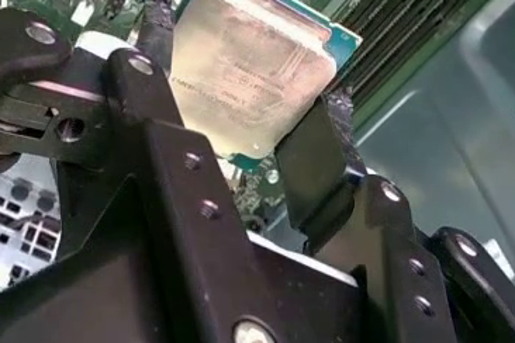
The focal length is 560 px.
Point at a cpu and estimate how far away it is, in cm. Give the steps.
Pixel: (252, 69)
Opposite edges: (174, 26), (308, 106)
Size in the image = √((308 - 174)² + (106 - 26)²) = 156 px
Actual size ≈ 4.2 cm
Distance from the camera = focal length × actual size / size in the image = 560 × 4.2 / 156 = 15.1 cm
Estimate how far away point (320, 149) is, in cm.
14.0
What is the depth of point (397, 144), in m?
0.257
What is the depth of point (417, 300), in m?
0.085
